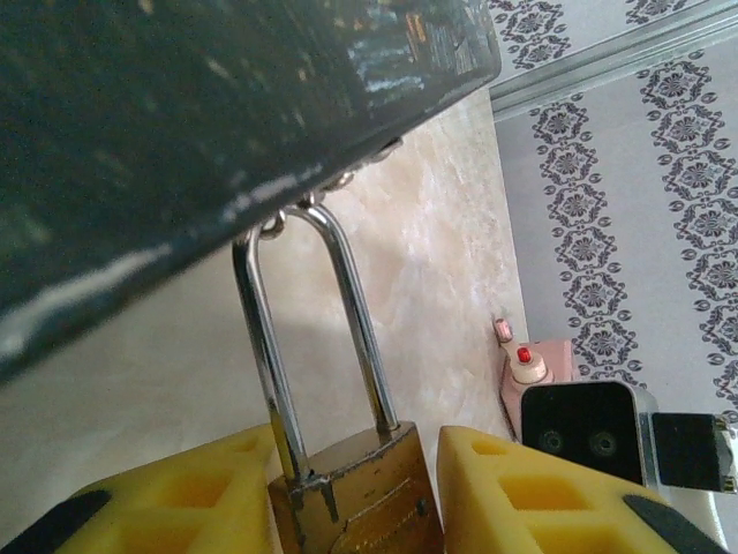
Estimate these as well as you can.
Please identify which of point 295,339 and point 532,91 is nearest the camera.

Point 295,339.

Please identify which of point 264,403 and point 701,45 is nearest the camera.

Point 264,403.

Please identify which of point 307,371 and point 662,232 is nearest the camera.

Point 307,371.

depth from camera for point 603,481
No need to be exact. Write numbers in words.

Seven centimetres.

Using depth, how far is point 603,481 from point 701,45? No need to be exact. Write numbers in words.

Sixty-eight centimetres.

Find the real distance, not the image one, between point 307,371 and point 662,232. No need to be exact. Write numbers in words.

Fifty-three centimetres.

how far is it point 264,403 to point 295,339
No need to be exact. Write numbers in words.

Three centimetres.

